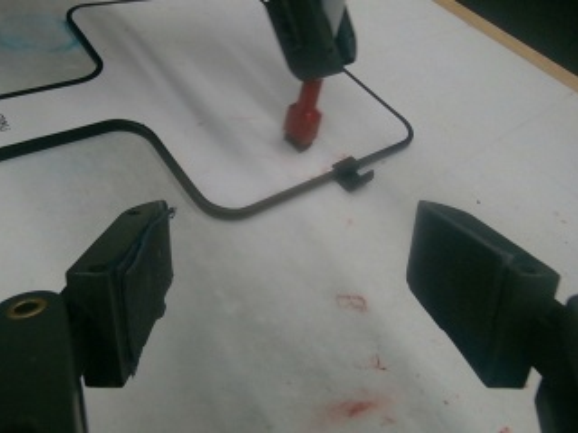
What's farther from the viewpoint: the point at (546, 49) or the small whiteboard at (176, 82)?
=> The point at (546, 49).
What's farther from the viewpoint: the point at (188, 132) or the point at (454, 374)?
=> The point at (188, 132).
What's farther from the viewpoint: the point at (80, 273) or the point at (405, 46)?
=> The point at (405, 46).
What's farther from the viewpoint: the point at (56, 217) or the point at (551, 307)?
=> The point at (56, 217).
Quick check: how far is the small whiteboard at (176, 82) from the point at (405, 46)? Roughly is fine. Write numbers in words.
=> Two hundred nineteen millimetres.
Between the point at (454, 374) and the point at (80, 273), what's the distance? Roughly is fine. Write numbers in words.
=> One hundred fifty-nine millimetres.
